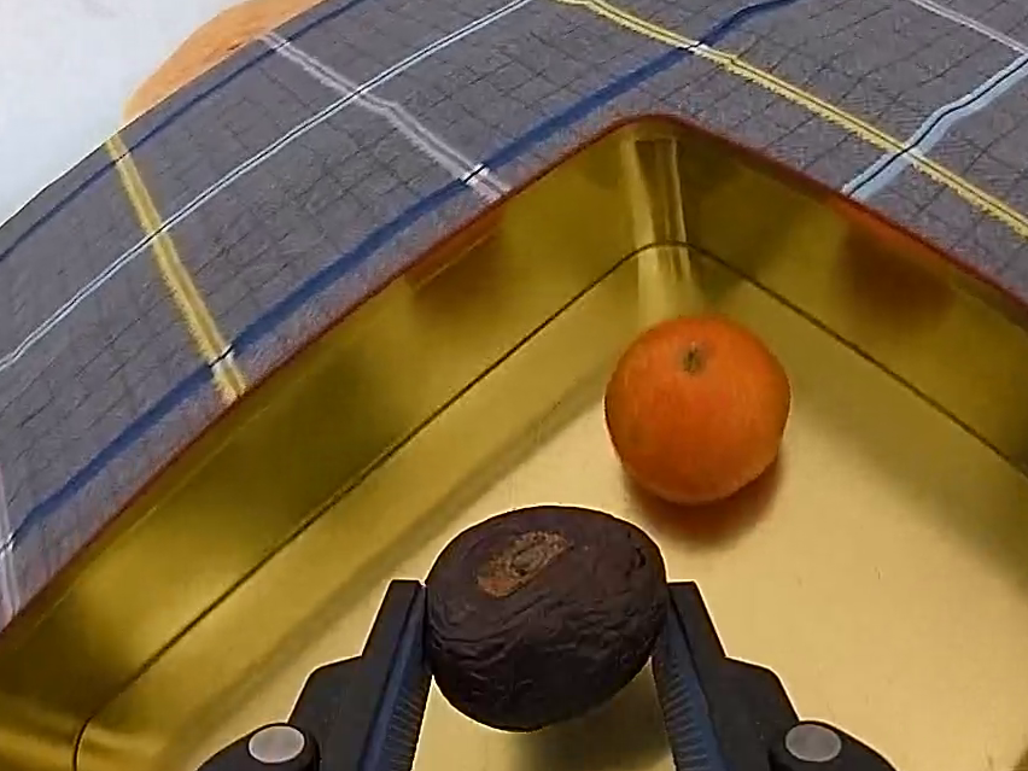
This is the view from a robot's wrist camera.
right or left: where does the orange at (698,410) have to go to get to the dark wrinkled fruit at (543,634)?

left

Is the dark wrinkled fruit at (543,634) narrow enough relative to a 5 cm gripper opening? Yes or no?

Yes.

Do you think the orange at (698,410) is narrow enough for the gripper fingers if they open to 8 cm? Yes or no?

Yes.

